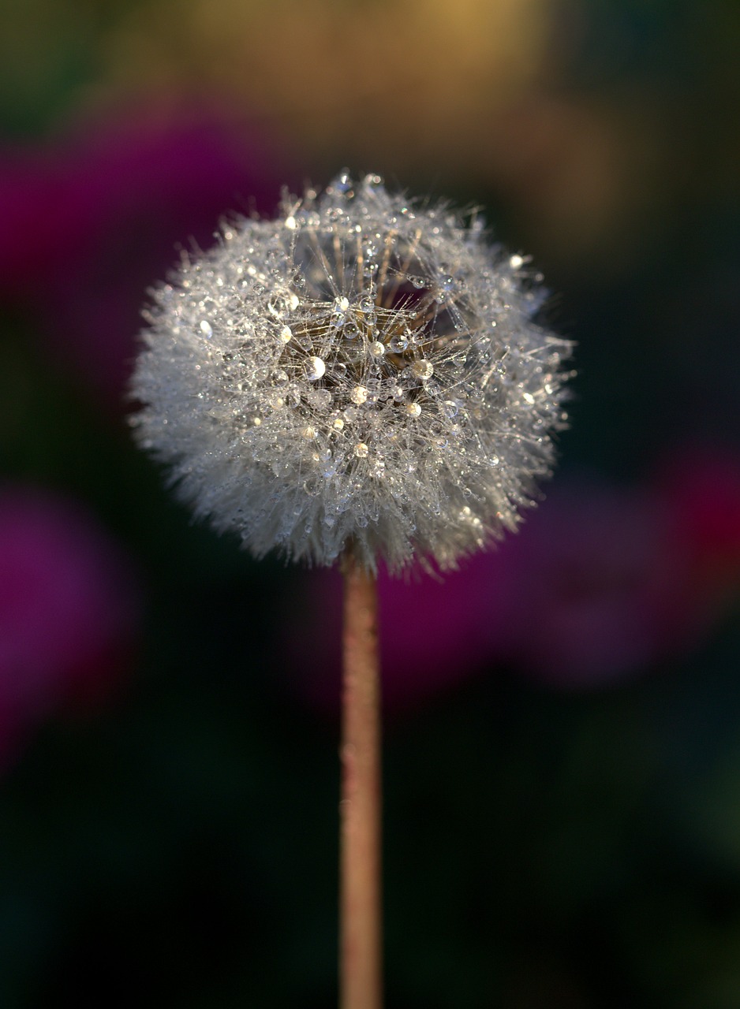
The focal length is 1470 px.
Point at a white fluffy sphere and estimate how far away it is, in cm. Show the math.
Location: (353, 381)
Edges: (138, 360), (559, 400)
Size in pixels = √((559 − 138)² + (400 − 360)²) = 423 px
True size ≈ 3.9 cm
Depth = focal length × true size ÷ size in pixels = 1470 × 3.9 ÷ 423 = 13.6 cm
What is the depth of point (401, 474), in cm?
12.9
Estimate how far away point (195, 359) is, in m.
0.14
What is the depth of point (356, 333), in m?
0.13
